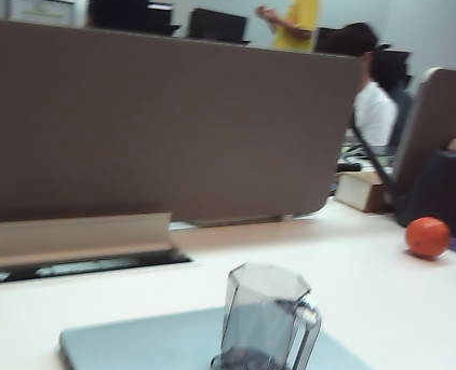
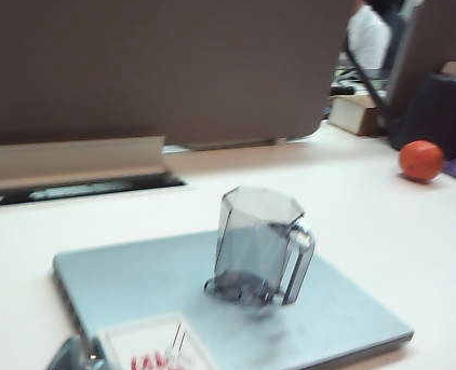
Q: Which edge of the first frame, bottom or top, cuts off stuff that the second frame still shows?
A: bottom
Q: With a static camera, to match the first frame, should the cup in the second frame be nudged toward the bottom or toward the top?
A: toward the bottom
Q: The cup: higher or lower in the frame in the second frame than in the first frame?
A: higher
